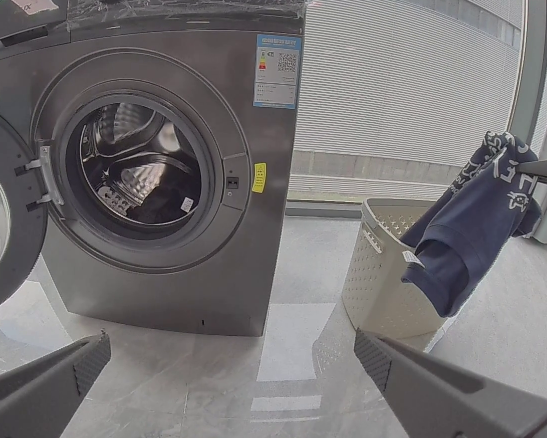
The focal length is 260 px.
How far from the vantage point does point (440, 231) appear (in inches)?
14.25

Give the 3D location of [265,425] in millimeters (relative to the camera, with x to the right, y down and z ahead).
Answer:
(-2, 460, 498)

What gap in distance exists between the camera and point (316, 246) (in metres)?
1.129

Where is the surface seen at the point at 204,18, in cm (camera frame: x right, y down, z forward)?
(-8.9, -28.7, 30.2)

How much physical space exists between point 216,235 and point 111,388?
46.4cm

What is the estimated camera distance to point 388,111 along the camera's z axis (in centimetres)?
117.9

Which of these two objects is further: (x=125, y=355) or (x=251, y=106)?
(x=125, y=355)

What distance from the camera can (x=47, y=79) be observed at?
308mm

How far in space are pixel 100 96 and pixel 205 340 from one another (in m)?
0.639

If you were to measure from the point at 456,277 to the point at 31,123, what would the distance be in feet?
2.511

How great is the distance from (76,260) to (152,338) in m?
0.299

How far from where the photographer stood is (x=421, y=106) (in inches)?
46.72

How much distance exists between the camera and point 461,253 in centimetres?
33.6

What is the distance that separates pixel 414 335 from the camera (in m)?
0.742

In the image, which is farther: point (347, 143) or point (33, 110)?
point (347, 143)

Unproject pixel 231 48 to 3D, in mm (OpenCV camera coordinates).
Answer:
(-54, -249, 333)

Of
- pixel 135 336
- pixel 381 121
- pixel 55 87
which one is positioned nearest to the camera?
pixel 55 87

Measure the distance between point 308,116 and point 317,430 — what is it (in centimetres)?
112.4

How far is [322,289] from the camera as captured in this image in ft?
2.962

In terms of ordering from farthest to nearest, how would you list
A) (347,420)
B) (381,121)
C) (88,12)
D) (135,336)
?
(381,121) > (135,336) > (347,420) > (88,12)

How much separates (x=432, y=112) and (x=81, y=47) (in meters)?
1.485

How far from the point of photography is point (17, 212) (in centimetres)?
34.5

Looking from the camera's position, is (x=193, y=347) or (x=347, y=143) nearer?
(x=193, y=347)
